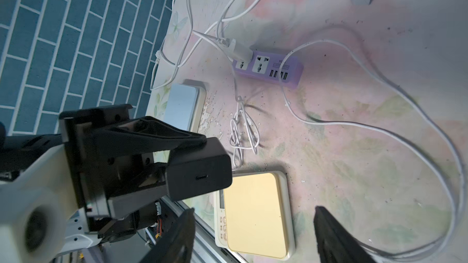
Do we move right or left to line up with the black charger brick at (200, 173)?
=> Left, judging by the image.
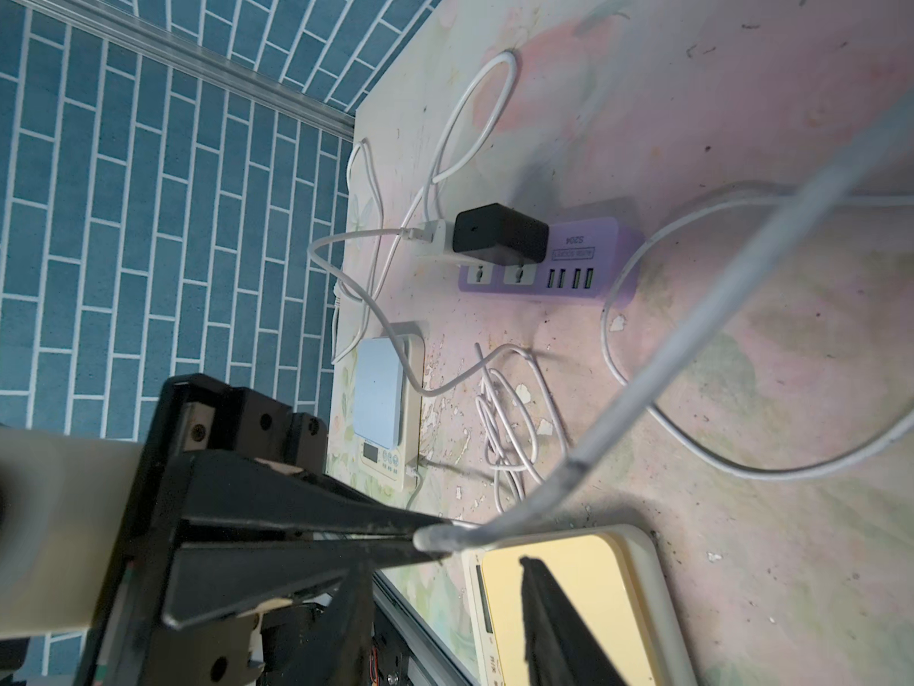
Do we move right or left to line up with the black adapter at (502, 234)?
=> Right, judging by the image.
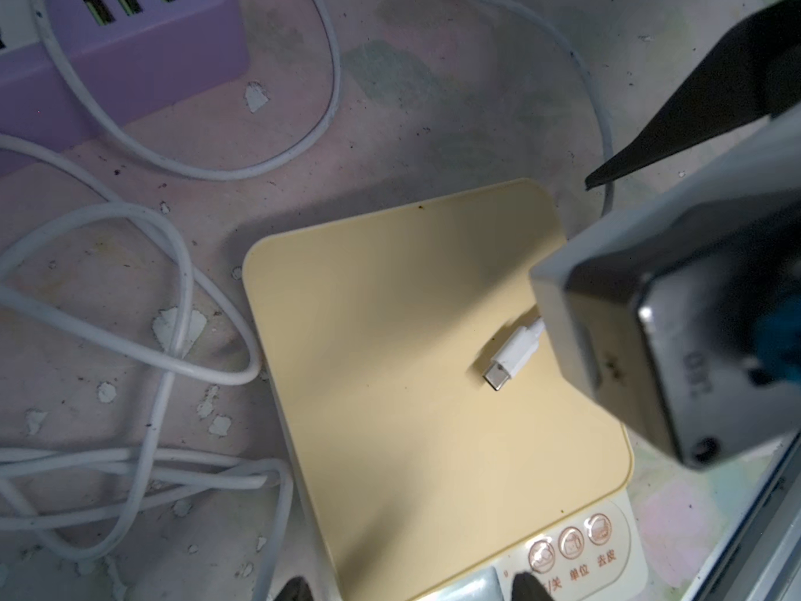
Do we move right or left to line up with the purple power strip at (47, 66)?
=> Left, judging by the image.
